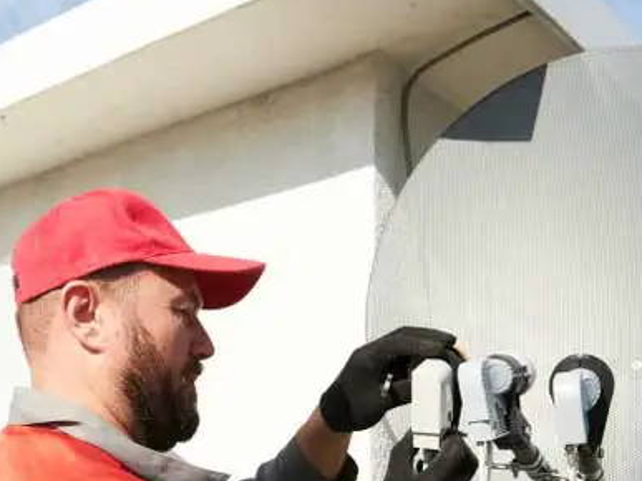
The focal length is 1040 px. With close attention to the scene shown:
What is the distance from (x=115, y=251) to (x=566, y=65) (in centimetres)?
99

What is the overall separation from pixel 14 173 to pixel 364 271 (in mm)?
1534

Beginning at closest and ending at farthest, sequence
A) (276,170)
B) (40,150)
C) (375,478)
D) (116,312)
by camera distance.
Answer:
(116,312) < (375,478) < (276,170) < (40,150)

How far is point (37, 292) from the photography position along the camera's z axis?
4.80ft

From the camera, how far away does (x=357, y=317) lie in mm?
2436

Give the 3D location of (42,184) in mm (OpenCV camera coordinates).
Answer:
(-930, -188, 3398)

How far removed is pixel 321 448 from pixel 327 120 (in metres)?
1.13

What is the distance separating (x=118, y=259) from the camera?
1423 millimetres

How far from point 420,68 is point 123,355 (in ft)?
4.77

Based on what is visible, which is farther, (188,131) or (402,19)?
(188,131)

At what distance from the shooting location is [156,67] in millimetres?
2737

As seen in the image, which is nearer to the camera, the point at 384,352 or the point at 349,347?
the point at 384,352

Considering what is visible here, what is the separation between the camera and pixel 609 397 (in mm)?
1682

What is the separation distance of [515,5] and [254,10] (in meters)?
0.59

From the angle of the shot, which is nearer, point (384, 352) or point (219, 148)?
point (384, 352)

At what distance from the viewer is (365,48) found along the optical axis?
262 cm

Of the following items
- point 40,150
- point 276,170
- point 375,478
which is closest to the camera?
point 375,478

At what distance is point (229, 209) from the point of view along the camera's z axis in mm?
2827

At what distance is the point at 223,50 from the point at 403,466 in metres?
1.49

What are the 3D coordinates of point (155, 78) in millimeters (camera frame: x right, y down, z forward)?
(-450, -435, 2801)

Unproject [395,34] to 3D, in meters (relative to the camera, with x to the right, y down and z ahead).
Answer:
(0.17, -0.49, 2.56)

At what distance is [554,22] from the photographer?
248 centimetres

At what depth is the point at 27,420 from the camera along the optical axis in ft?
4.45
